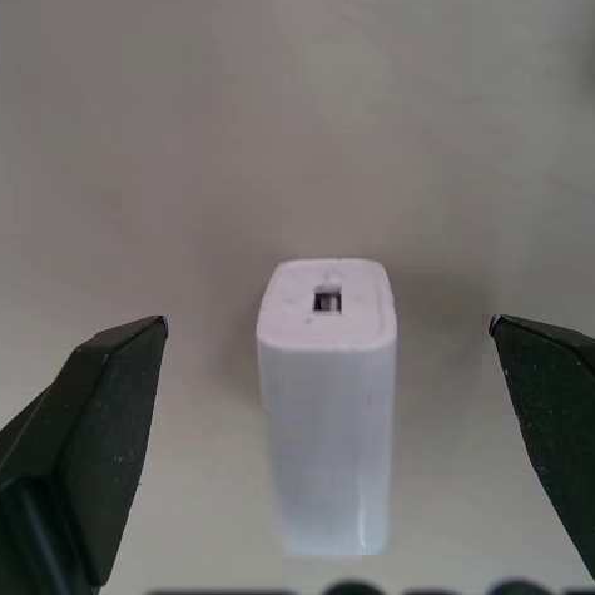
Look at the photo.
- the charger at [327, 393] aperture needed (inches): 0.9
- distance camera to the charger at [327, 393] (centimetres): 8.0
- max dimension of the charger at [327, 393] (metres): 0.058
